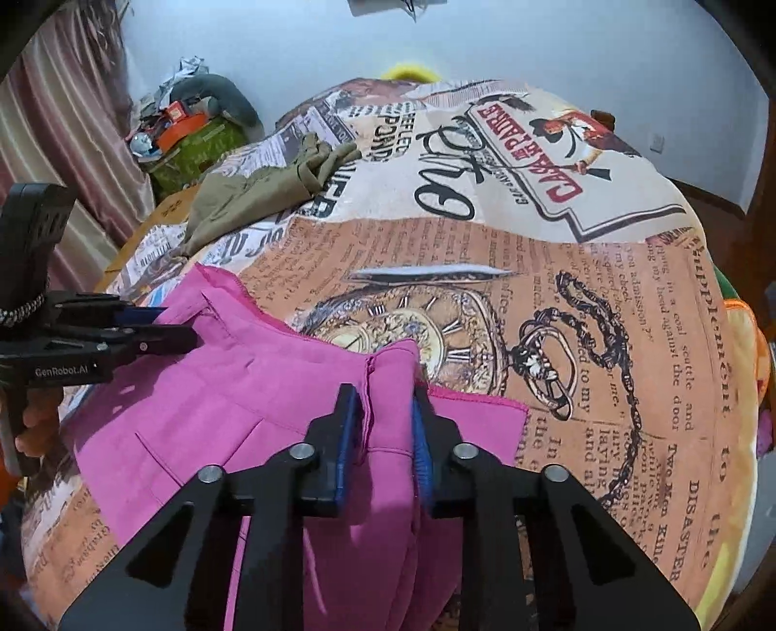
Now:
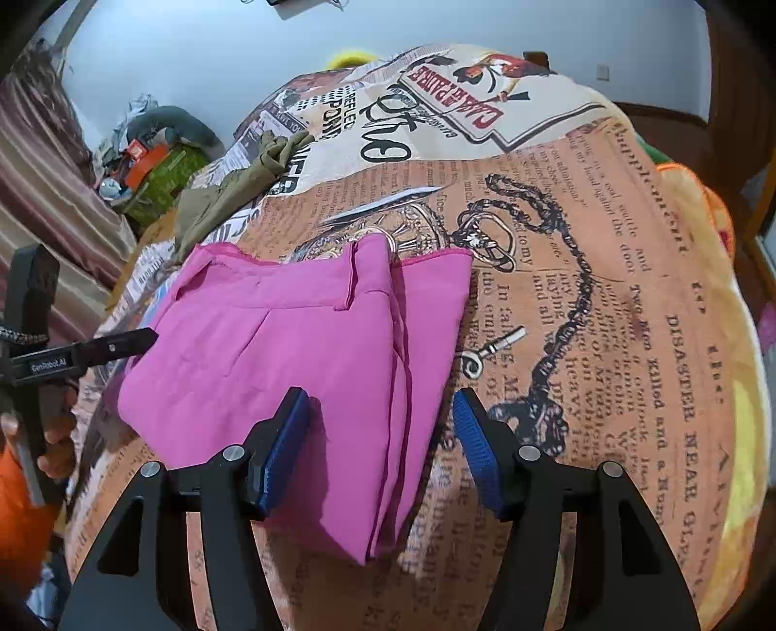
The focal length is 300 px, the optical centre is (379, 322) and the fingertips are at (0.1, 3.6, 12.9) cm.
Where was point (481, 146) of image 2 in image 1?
[553, 226]
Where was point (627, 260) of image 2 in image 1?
[675, 415]
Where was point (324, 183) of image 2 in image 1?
[364, 220]
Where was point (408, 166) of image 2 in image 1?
[469, 229]
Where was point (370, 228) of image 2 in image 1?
[415, 313]
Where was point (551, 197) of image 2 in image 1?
[620, 319]
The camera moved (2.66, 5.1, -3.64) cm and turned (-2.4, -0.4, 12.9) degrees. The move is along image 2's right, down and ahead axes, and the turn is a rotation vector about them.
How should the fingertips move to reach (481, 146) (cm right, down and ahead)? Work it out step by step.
Same point in image 1: (553, 226)
Lens distortion: too large to triangulate
Depth by eye ≈ 25.0 cm
Right of the camera ≈ 10.3 cm
Down from the camera ≈ -17.6 cm
Offset = (right, down, depth) - fingertips = (10.3, -17.6, 25.0) - (0.1, 3.6, 12.9) = (10.2, -21.2, 12.1) cm
Between the fingers? no
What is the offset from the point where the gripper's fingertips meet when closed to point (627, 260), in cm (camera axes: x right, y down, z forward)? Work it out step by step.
Same point in image 1: (675, 415)
Lens distortion: too large to triangulate
Depth by eye ≈ 14.1 cm
Right of the camera ≈ 16.1 cm
Down from the camera ≈ -4.0 cm
Offset = (right, down, depth) - fingertips = (16.1, -4.0, 14.1) - (0.1, 3.6, 12.9) = (16.0, -7.6, 1.2) cm
Between the fingers? no
